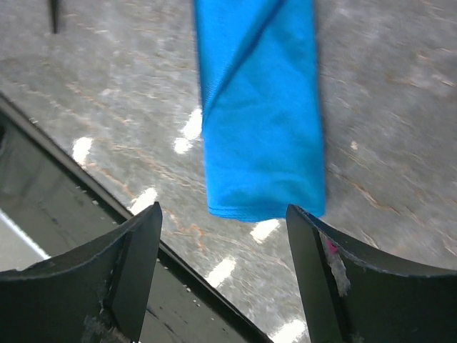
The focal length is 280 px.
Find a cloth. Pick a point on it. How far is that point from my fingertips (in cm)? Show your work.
Where the fingertips would meet: pixel (223, 211), depth ~ 14.9 cm
Cloth: pixel (262, 130), depth ~ 20.1 cm
Forward = object depth - fingertip depth = 20.1 - 14.9 = 5.2 cm
Right of the fingertips ~ 2.7 cm
Down from the fingertips ~ -5.1 cm
Straight-line distance = sqrt(forward**2 + right**2 + down**2) = sqrt(5.2**2 + 2.7**2 + (-5.1)**2) = 7.8 cm
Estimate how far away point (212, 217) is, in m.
0.255
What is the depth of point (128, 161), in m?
0.267
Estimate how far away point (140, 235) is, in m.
0.112
